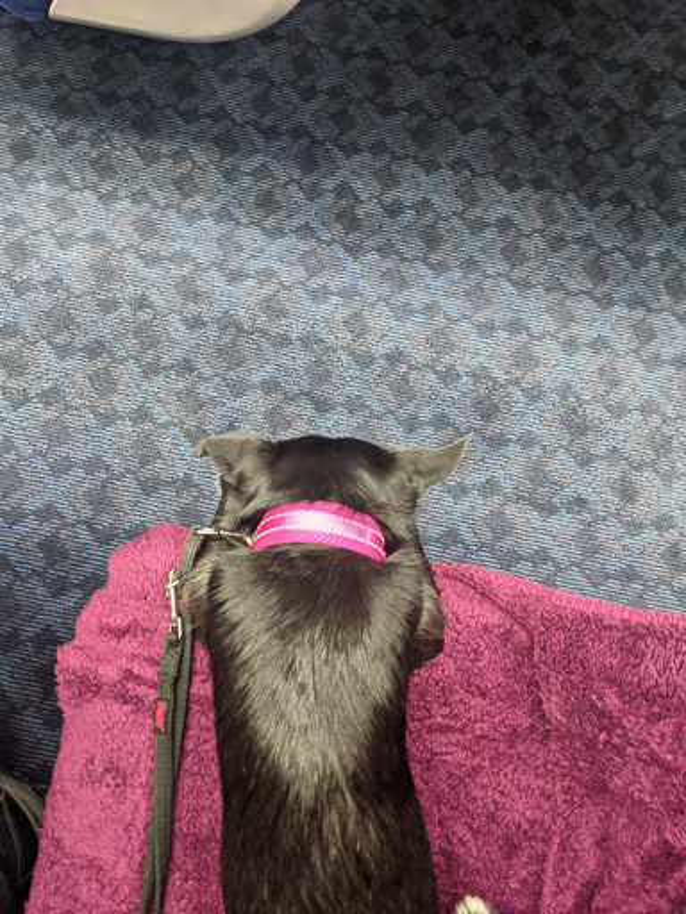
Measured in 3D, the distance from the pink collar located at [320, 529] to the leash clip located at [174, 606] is 16 cm.
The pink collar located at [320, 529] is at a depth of 82 cm.
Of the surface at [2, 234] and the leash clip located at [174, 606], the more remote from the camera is the surface at [2, 234].
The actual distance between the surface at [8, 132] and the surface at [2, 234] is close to 13 cm.
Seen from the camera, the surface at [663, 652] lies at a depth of 93 cm.
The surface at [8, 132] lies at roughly 120 cm from the camera.
